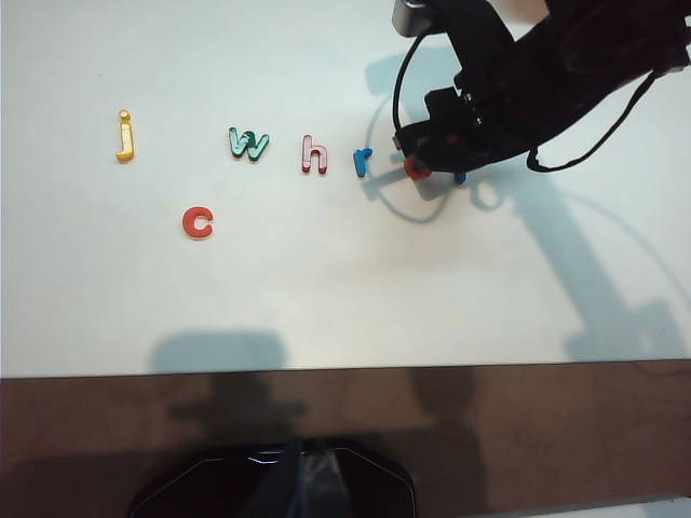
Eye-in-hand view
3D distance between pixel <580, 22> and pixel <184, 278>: 303mm.
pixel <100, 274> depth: 363mm.
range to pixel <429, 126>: 306mm.
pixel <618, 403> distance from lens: 1046mm.
